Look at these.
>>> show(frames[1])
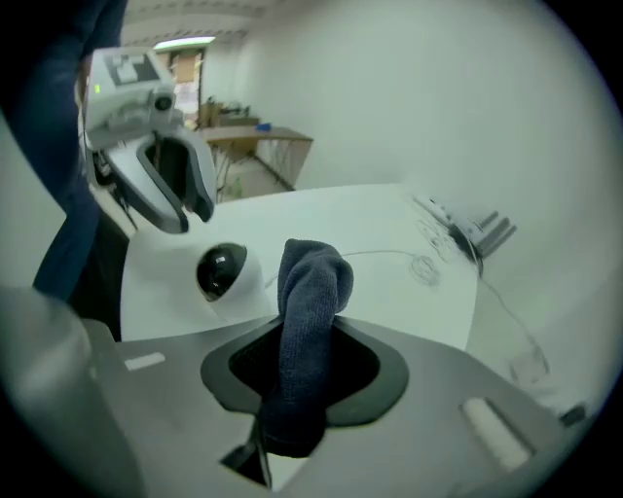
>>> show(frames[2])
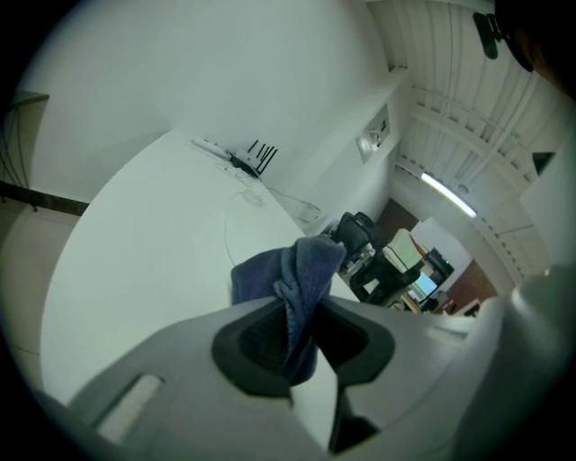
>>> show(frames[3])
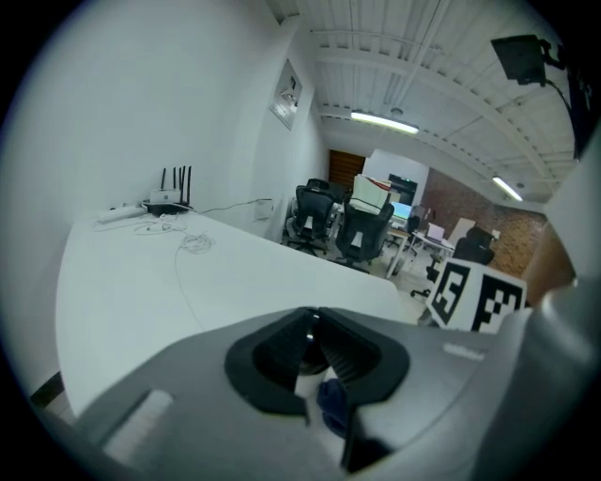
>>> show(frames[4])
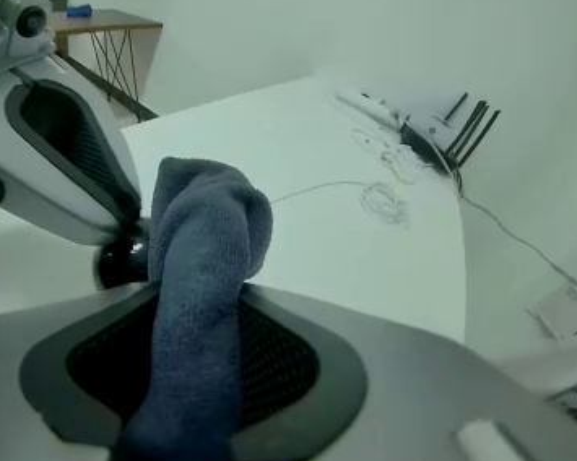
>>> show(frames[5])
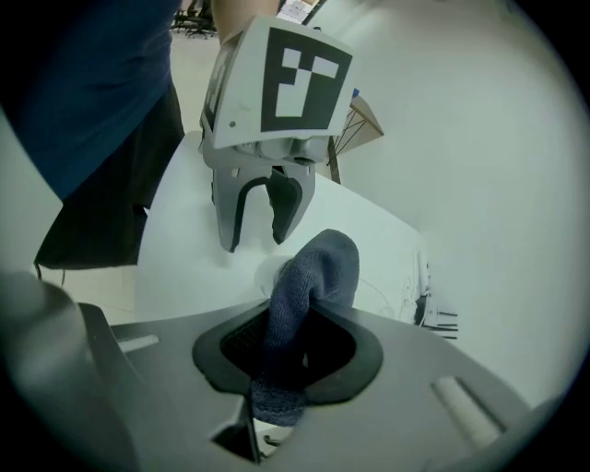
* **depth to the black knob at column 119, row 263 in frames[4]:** 12.1 cm
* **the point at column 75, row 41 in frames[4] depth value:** 114.8 cm
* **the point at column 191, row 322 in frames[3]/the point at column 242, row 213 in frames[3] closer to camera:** the point at column 191, row 322 in frames[3]
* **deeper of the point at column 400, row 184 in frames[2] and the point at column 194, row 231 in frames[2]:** the point at column 400, row 184 in frames[2]
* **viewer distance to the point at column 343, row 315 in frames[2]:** 6.9 cm
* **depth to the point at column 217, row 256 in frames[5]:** 19.8 cm
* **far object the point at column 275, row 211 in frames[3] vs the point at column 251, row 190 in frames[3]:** the point at column 275, row 211 in frames[3]
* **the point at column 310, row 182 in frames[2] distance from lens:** 123.0 cm
